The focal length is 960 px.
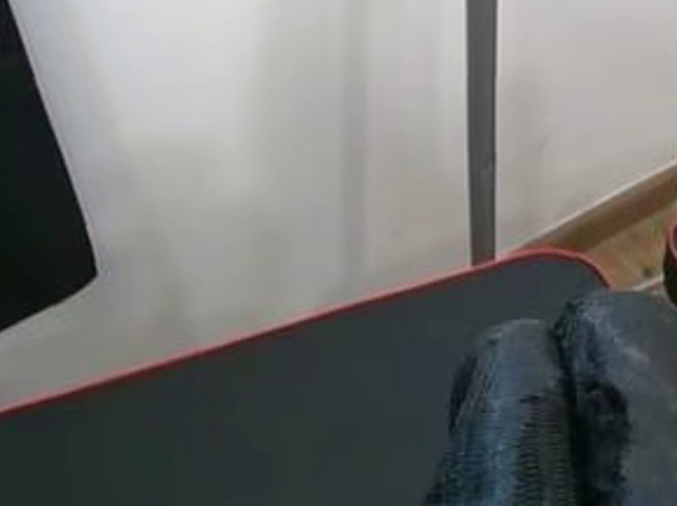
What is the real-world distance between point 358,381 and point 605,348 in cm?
41.5

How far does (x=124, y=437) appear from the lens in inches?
18.86

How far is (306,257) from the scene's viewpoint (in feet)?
2.860

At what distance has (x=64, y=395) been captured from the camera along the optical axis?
49.6 centimetres

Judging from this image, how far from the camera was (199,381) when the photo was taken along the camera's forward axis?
19.58 inches

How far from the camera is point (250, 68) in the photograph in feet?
2.289

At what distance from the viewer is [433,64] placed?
78.8 centimetres

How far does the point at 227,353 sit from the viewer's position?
1.662ft

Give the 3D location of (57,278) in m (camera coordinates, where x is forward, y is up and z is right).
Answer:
(0.647, -0.015, -0.176)

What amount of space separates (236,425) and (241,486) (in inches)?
1.28

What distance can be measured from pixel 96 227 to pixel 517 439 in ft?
2.190

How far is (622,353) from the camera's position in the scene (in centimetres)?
8.0

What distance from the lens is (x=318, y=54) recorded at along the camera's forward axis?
28.41 inches

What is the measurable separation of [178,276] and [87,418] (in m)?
0.321

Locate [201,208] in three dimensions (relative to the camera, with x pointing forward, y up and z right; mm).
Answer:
(763, 36, -102)

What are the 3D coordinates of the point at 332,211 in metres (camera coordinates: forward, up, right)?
(0.848, 0.038, -0.002)

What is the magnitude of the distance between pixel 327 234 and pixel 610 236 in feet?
1.389

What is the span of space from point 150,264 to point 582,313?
702mm
